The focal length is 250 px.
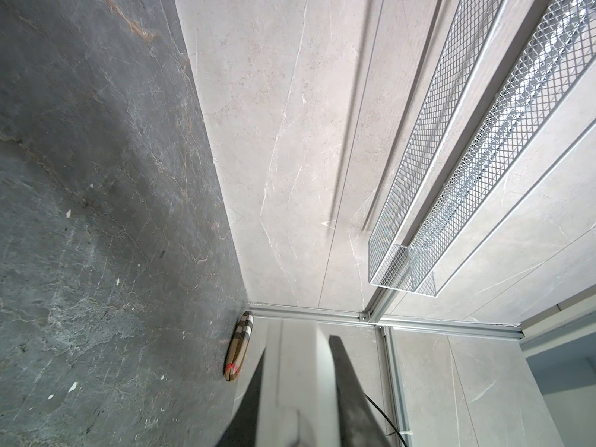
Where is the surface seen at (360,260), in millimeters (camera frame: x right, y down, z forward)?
(162, 86, 642)

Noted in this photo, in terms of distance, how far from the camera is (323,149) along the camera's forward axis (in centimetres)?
40.8

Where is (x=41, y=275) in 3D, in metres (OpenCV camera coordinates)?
(-0.152, 0.029, 0.155)

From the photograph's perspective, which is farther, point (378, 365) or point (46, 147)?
point (378, 365)

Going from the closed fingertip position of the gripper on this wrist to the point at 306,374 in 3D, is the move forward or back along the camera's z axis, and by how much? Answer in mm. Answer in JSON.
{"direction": "back", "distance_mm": 38}

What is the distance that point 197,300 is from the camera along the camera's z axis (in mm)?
391

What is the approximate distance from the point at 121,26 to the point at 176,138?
0.11 m

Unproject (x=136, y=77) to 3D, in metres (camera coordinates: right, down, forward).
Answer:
(-0.138, -0.117, 0.213)

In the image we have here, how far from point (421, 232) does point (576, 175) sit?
0.25m

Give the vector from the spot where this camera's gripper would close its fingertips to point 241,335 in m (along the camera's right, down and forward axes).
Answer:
(-0.137, 0.202, 0.522)

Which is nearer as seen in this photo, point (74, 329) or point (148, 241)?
point (74, 329)

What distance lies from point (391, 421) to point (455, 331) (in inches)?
14.30

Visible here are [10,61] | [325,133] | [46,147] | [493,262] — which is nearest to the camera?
[10,61]

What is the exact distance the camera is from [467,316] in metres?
0.84

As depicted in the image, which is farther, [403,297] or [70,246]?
[403,297]

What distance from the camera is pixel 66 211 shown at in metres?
0.17

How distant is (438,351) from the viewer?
84.6cm

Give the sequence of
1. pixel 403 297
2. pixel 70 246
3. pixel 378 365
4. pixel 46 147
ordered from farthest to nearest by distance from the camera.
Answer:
pixel 378 365 → pixel 403 297 → pixel 70 246 → pixel 46 147

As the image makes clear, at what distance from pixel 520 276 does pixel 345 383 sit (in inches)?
31.44

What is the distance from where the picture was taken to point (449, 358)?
83.5cm

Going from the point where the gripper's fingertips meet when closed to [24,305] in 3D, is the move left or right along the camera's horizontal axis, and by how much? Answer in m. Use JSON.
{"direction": "left", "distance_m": 0.156}

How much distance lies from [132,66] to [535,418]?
1200 mm

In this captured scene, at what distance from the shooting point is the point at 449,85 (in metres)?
0.29

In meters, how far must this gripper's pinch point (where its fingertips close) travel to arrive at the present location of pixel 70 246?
0.17

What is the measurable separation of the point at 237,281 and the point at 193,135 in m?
0.38

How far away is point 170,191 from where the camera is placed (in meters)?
0.29

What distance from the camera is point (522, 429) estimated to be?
72.9 cm
